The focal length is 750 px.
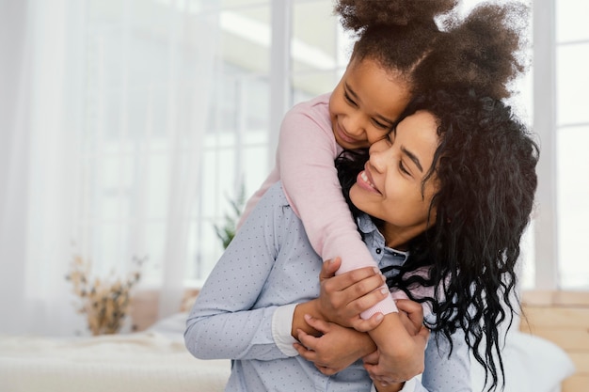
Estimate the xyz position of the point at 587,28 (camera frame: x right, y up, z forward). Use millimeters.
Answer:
(1286, 735, 3283)

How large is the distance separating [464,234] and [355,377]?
30cm

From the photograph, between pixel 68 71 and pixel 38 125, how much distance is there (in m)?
0.36

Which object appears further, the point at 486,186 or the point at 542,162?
the point at 542,162

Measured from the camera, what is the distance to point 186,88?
3.93 m

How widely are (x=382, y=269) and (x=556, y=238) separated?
2.22 metres

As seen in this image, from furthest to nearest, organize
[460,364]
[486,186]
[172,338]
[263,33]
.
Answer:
[263,33], [172,338], [460,364], [486,186]

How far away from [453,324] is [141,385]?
0.91m

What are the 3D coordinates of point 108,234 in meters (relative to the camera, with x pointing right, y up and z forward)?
(-1.06, -0.22, 4.25)

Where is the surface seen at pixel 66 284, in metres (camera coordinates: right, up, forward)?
(-1.33, -0.52, 4.36)

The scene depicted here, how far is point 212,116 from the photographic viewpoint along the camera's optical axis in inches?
158

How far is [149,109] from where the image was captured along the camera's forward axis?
414cm

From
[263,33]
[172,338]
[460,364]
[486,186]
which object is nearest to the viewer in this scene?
[486,186]

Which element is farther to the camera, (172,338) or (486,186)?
(172,338)

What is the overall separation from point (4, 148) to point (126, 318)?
4.30 feet

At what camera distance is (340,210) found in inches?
45.9

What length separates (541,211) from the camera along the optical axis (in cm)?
323

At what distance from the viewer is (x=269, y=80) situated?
13.1 feet

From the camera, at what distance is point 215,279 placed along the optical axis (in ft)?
3.90

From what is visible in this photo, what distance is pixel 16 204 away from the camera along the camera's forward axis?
4.45 m

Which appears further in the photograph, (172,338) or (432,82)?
(172,338)

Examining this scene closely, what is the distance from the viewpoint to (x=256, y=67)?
4.11 meters

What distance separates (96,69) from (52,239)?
1.04m
